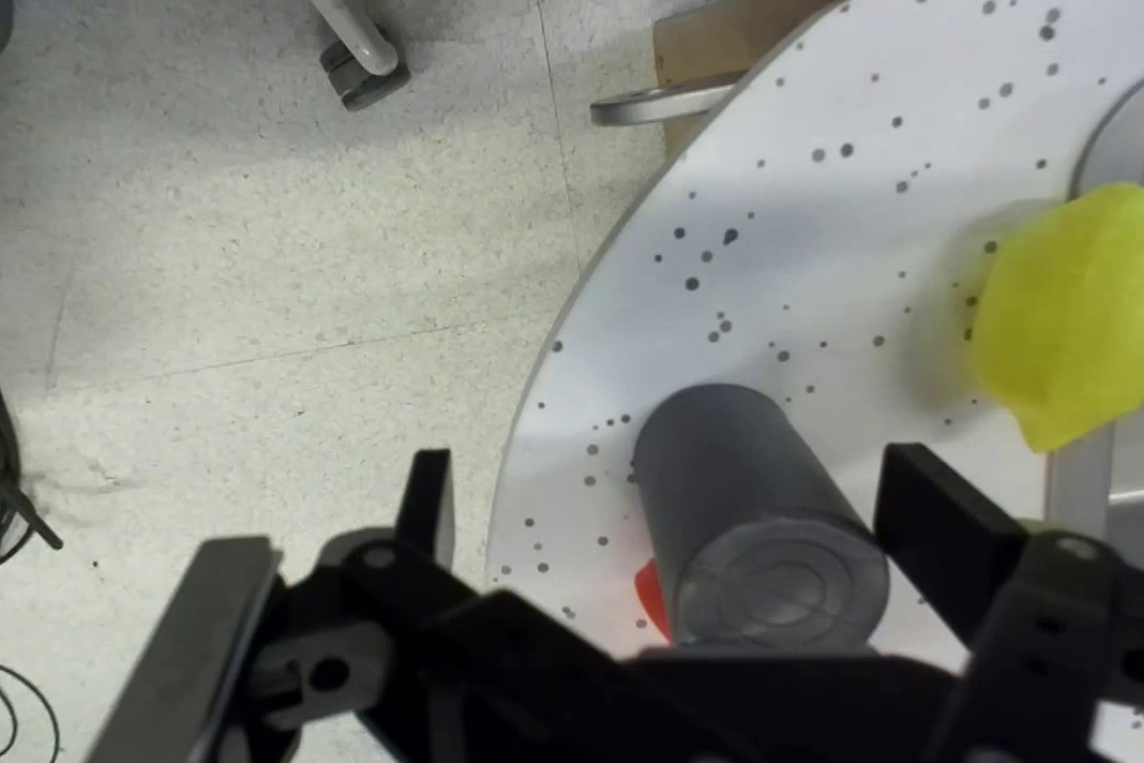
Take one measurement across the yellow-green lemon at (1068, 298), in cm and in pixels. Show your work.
Physical size ≈ 4.6 cm
Edge pixels: (1028, 220), (1127, 413)
Apparent size = sqrt((1127 - 1028)^2 + (413 - 220)^2) = 217 px
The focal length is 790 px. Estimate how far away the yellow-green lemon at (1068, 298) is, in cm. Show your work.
Depth = focal length * physical size / apparent size = 790 * 4.6 / 217 = 16.7 cm
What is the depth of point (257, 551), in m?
0.109
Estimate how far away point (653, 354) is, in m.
0.203
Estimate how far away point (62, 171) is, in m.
0.747
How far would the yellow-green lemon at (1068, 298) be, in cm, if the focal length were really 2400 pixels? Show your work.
Depth = focal length * physical size / apparent size = 2400 * 4.6 / 217 = 50.9 cm
